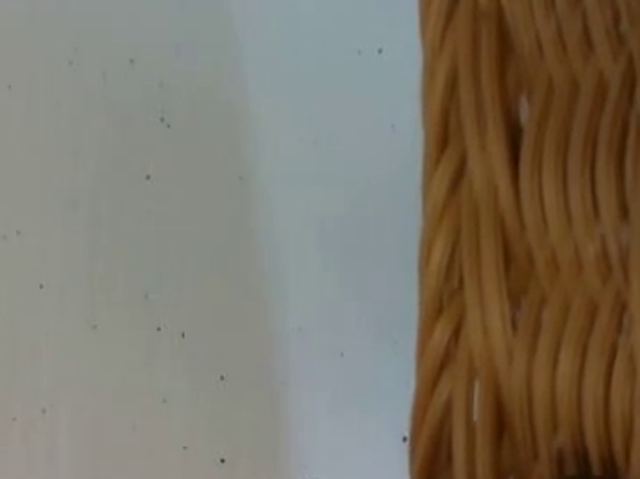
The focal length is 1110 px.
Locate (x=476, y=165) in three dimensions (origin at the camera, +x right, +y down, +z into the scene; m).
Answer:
(0.018, -0.009, 0.131)

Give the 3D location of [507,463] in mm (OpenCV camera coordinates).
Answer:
(22, 26, 132)

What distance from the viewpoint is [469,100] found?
131 mm

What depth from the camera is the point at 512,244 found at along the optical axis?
0.423 ft

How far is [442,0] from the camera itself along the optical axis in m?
0.13

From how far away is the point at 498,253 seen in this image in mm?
130

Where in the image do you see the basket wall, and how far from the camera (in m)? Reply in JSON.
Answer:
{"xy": [619, 143], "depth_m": 0.119}

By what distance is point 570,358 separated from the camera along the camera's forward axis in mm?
121

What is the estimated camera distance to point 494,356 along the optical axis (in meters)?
0.13

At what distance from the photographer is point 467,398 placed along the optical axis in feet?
0.44

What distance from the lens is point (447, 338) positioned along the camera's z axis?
0.14 m

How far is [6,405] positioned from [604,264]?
159mm
